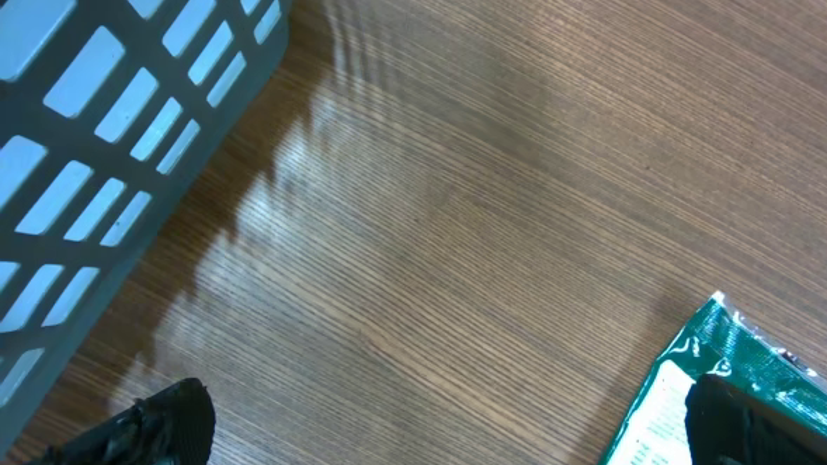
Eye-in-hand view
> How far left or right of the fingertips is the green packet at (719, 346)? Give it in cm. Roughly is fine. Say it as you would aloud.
Fifteen centimetres right
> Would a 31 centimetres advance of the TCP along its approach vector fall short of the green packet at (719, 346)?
No
